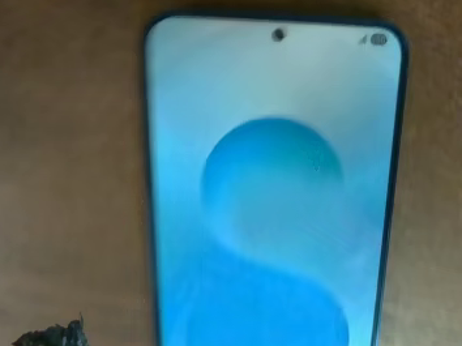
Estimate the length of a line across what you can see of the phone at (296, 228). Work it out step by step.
Physical size: about 7.7 cm
Endpoints: (152, 228), (388, 228)
Size in pixels = 388 - 152 = 236 px
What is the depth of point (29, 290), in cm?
14.0
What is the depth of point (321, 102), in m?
0.128
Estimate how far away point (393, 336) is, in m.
0.161
